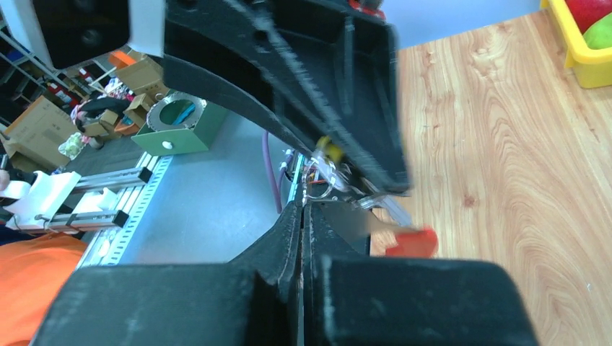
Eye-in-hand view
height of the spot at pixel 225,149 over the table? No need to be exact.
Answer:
0 mm
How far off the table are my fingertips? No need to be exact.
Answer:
241 mm
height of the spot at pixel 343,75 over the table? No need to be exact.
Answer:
278 mm
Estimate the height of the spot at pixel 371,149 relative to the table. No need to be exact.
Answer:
263 mm
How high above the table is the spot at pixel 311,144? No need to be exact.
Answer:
262 mm
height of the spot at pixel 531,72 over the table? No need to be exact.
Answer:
0 mm
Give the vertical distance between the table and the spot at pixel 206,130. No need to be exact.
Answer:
33 mm
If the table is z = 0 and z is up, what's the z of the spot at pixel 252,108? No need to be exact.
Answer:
278 mm
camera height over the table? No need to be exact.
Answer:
354 mm
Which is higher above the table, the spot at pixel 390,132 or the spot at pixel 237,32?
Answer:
the spot at pixel 237,32
